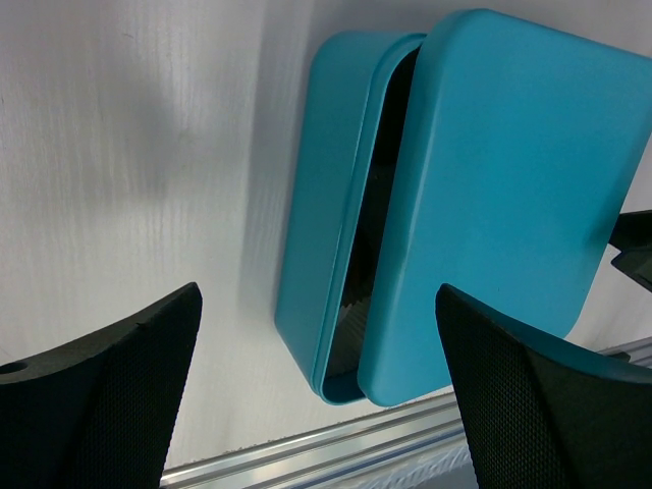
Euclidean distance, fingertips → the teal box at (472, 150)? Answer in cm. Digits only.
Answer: 8.5
